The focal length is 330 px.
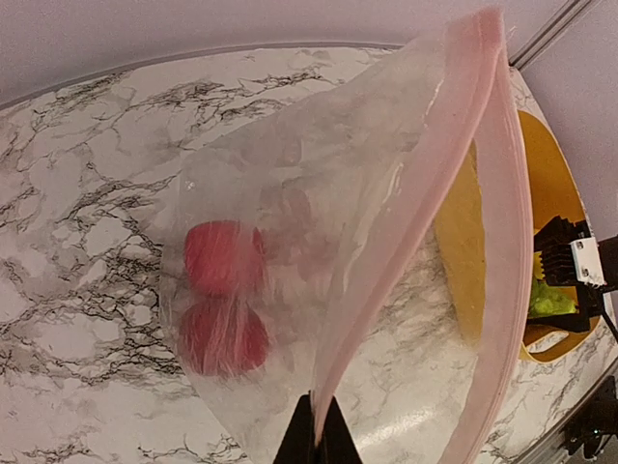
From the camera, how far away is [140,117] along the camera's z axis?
14.06 inches

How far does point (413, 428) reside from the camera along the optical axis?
33.4cm

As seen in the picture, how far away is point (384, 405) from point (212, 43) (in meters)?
0.542

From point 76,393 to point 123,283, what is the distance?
0.137 metres

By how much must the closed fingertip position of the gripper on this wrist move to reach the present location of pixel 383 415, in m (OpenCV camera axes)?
(0.078, 0.148, 0.238)

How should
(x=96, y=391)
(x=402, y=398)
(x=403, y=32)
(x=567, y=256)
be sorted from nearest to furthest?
(x=567, y=256) → (x=96, y=391) → (x=402, y=398) → (x=403, y=32)

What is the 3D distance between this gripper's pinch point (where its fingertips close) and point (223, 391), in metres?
0.242

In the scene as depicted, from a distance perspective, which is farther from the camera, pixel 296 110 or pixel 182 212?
pixel 296 110

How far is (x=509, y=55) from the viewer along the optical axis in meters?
0.596

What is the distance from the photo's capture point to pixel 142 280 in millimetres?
311

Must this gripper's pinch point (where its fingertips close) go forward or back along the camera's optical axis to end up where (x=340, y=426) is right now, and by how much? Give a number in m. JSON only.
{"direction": "back", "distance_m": 0.021}

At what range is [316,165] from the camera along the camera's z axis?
1.175ft

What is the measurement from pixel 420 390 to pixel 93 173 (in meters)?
0.472

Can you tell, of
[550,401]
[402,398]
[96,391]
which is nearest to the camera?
[96,391]

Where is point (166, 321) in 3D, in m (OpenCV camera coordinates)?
(-0.153, 0.085, 0.306)

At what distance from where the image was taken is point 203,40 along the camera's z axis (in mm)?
403

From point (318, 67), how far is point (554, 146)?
0.370 metres

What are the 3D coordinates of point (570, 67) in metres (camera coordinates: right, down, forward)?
(0.568, -0.381, 0.502)

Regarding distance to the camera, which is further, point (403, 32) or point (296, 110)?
point (403, 32)

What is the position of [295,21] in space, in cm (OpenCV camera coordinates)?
(-2.9, -33.1, 42.3)

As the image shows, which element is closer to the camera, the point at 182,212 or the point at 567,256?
the point at 567,256

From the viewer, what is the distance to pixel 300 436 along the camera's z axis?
2.69 inches

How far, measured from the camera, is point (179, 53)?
1.321ft

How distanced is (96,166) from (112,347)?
0.695 feet

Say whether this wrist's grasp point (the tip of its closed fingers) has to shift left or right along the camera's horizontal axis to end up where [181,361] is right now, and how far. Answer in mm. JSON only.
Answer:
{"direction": "left", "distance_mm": 137}

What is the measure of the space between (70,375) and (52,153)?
0.896 feet

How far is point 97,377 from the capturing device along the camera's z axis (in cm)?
27.0
